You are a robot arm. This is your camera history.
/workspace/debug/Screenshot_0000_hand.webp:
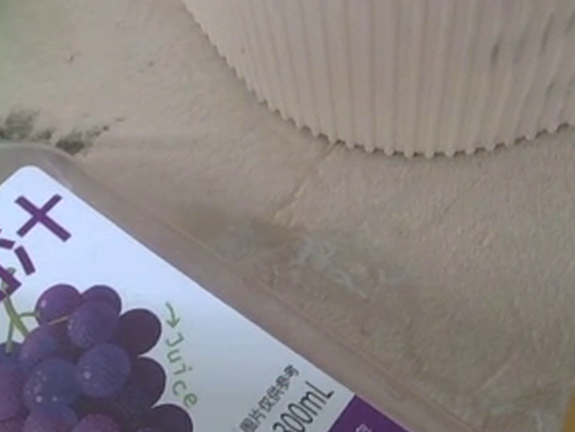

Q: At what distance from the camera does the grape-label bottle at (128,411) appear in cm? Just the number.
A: 12.2
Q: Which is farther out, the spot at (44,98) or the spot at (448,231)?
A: spot at (44,98)
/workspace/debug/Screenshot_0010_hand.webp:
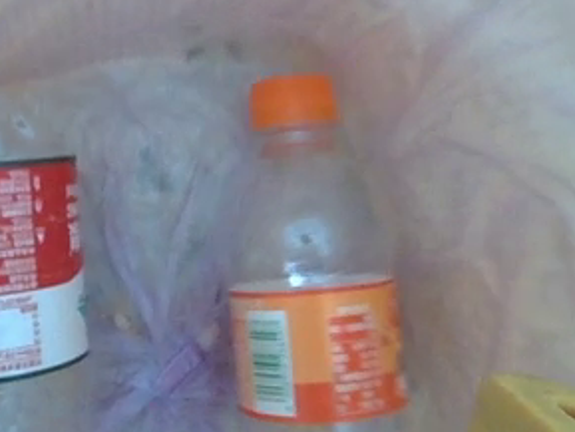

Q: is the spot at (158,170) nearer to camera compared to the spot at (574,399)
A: No
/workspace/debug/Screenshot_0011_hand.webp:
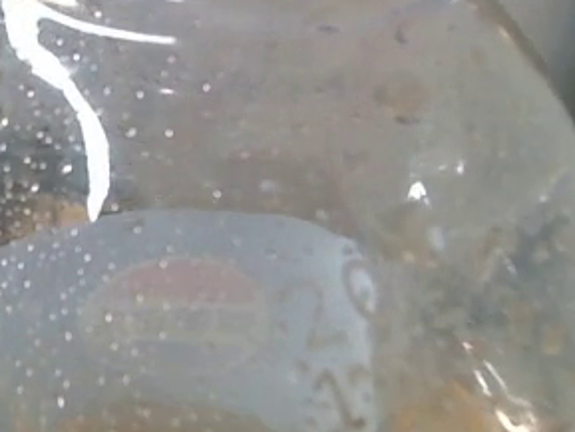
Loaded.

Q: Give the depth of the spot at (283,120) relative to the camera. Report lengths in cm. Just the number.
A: 7.3
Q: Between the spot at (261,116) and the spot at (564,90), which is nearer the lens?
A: spot at (261,116)
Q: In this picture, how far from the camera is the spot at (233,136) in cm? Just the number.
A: 7.3
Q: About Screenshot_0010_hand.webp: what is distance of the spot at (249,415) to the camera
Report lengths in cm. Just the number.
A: 27.3
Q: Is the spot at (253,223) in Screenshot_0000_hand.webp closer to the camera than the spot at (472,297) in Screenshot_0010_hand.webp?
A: Yes
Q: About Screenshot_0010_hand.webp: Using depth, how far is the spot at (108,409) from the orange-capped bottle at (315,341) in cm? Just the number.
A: 8.8
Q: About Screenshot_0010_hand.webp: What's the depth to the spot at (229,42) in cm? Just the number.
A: 30.2
